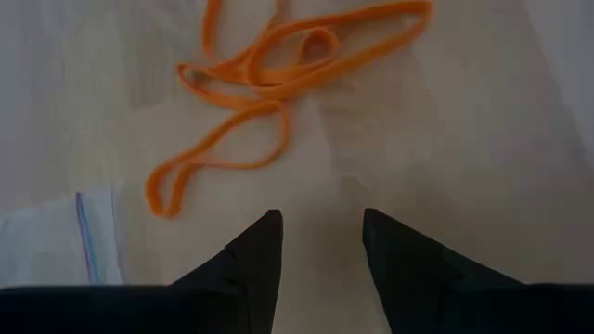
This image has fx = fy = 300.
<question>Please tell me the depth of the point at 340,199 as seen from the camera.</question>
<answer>about 12.0 cm</answer>
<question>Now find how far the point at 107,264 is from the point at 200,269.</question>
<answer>about 10.2 cm</answer>
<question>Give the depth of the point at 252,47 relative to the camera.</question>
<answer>about 13.1 cm</answer>
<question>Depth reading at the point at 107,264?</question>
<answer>about 13.6 cm</answer>
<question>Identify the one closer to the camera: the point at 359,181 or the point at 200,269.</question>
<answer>the point at 200,269</answer>
